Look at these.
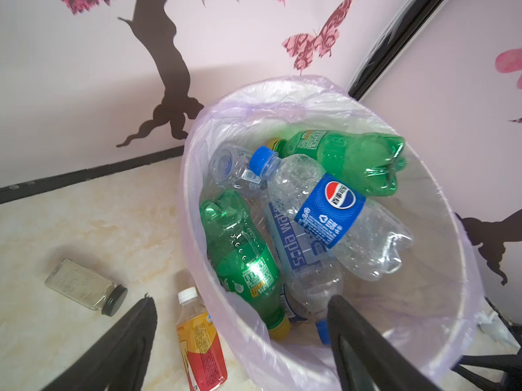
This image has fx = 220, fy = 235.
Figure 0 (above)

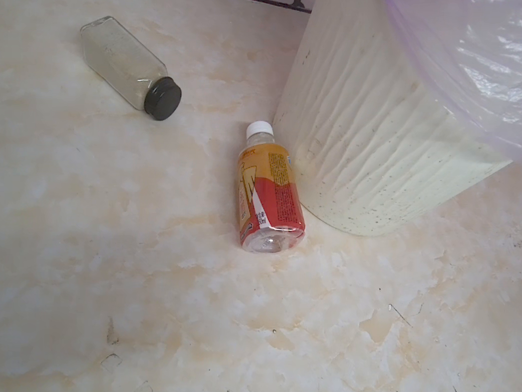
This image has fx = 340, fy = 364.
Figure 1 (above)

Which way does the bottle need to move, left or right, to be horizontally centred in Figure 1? right
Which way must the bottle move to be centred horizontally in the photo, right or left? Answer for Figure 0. left
